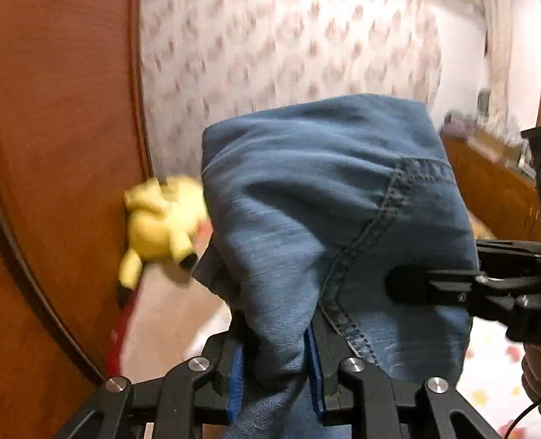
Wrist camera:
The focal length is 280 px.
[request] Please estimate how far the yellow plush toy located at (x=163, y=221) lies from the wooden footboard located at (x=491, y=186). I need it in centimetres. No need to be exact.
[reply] 188
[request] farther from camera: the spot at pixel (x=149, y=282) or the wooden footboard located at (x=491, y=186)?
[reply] wooden footboard located at (x=491, y=186)
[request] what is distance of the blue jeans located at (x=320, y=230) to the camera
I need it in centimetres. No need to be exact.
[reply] 11
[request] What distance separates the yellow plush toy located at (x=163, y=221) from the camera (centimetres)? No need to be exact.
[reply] 75
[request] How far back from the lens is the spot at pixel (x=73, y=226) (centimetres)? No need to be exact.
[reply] 53
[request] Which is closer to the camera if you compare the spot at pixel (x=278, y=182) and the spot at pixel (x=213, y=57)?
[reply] spot at pixel (x=278, y=182)
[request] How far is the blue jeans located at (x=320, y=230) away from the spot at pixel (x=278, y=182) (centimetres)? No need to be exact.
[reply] 3
